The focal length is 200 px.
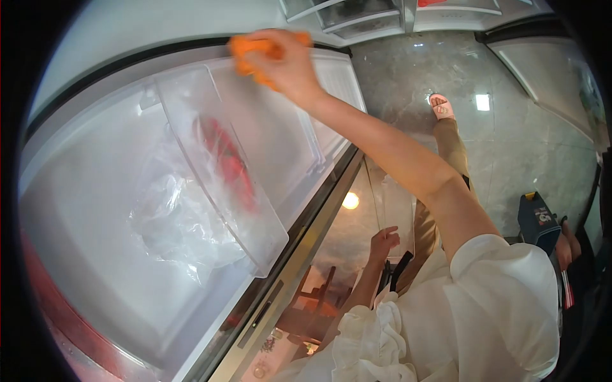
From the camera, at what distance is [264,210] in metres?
0.237

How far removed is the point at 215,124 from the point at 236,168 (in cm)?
5.4

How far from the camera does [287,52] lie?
0.206 meters

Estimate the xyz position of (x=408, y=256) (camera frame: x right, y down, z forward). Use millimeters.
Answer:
(233, 154, 451)

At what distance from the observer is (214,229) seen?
0.179 m

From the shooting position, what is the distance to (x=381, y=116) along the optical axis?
96.1cm

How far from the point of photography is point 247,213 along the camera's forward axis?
0.215 meters

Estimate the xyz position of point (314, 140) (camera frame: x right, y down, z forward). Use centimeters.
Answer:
(-1.0, -13.9, 47.0)

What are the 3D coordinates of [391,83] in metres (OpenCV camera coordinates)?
(0.385, -0.592, 0.843)

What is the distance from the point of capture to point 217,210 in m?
0.174

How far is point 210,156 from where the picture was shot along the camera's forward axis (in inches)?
6.77

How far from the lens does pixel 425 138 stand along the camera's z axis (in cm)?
96.6

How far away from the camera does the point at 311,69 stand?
0.224 metres
